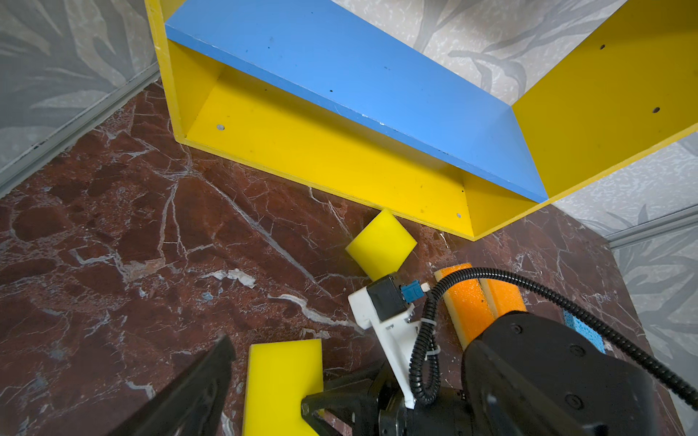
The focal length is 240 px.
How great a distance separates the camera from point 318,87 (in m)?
0.256

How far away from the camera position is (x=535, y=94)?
415 millimetres

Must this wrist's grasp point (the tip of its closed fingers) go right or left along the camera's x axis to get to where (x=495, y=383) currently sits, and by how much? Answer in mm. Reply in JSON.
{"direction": "right", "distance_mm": 46}

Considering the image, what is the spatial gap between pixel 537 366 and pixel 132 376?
0.302 m

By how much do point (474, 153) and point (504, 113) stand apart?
6.71 inches

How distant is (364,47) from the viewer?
1.083 feet

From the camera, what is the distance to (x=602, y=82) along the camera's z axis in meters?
0.327

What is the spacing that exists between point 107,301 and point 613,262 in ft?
3.505

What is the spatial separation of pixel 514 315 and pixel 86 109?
0.526 m

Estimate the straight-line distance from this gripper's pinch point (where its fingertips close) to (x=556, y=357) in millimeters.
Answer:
118

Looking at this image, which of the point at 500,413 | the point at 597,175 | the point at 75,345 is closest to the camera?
the point at 500,413

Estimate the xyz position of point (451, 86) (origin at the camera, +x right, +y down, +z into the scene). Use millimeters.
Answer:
(165, -194, 388)

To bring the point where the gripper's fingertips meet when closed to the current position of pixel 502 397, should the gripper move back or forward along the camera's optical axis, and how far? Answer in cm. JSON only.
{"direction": "back", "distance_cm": 2.2}

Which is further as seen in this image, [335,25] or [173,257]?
[335,25]

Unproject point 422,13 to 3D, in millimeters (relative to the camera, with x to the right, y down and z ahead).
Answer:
(145, -367, 472)

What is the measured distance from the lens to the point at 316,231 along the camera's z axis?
1.129 ft

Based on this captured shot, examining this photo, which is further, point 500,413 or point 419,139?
point 419,139

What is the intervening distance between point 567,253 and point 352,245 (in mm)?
596

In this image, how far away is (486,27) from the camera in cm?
46.5

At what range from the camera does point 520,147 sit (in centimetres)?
39.1

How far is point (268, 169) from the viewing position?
0.349 m

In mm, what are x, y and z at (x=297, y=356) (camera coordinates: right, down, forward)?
(-50, 130, 244)

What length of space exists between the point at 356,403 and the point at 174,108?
33.2 cm

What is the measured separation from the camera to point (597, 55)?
1.120ft

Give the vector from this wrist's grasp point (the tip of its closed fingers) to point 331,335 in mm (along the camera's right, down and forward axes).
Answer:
(-18, 82, 198)

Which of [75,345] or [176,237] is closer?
[75,345]

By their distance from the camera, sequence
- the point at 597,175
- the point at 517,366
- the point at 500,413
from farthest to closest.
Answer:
1. the point at 597,175
2. the point at 517,366
3. the point at 500,413
